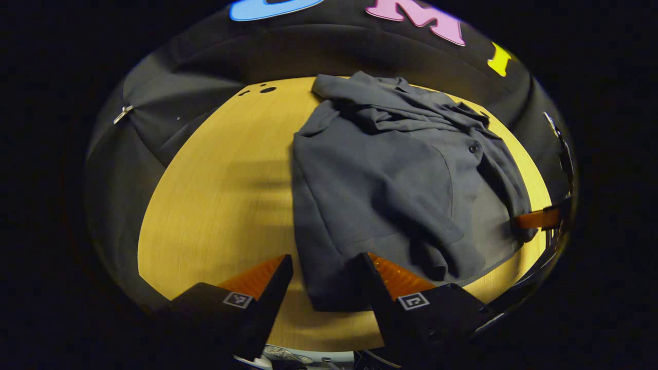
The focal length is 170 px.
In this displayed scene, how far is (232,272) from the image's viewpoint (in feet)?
0.402

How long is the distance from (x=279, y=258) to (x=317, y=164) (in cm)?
12.6

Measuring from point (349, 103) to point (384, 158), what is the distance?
127 mm

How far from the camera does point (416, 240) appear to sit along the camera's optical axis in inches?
5.17

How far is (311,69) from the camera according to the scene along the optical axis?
17.10 inches

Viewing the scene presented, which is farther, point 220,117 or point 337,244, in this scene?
point 220,117

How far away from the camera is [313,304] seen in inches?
4.14

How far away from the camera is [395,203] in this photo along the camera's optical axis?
147mm

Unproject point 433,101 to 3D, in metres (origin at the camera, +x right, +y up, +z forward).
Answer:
(0.289, 0.272, 0.322)

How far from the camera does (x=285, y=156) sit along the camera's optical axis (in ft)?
0.704

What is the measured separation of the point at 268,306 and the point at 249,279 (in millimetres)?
27

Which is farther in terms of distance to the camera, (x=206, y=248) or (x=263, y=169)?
(x=263, y=169)

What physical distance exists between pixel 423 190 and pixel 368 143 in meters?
0.110

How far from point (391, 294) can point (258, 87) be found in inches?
26.28

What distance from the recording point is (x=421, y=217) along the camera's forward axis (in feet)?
0.432

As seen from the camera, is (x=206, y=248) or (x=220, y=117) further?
(x=220, y=117)

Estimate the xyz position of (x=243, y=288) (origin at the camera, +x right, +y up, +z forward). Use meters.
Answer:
(-0.051, -0.068, 0.071)

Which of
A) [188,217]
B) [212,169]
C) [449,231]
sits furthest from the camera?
[212,169]

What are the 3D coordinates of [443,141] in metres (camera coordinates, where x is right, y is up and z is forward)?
(0.194, 0.090, 0.216)

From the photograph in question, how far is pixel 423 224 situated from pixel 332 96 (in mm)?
271

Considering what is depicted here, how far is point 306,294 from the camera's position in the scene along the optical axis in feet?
0.373

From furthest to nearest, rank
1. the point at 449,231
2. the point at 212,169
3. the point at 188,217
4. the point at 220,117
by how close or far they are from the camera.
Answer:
the point at 220,117
the point at 212,169
the point at 188,217
the point at 449,231

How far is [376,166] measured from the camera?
18.7cm
